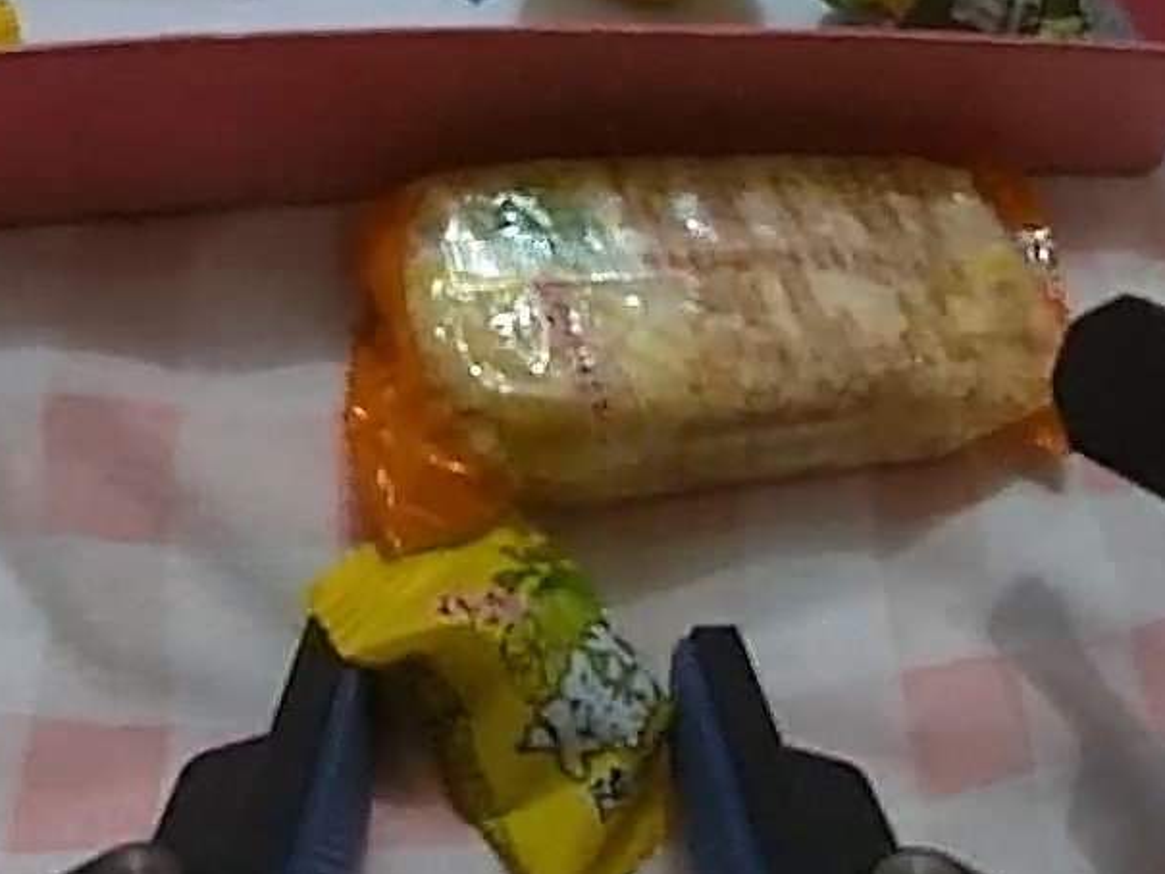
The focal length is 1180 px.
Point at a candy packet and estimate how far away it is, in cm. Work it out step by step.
Pixel: (490, 640)
Opposite edges: (440, 762), (617, 633)
Size in pixels = sqrt((617 - 440)^2 + (762 - 633)^2) = 219 px
Actual size ≈ 2.2 cm
Distance = focal length * actual size / size in pixels = 1180 * 2.2 / 219 = 11.9 cm
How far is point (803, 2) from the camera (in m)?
0.193
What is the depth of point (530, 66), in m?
0.133
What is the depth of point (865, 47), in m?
0.142
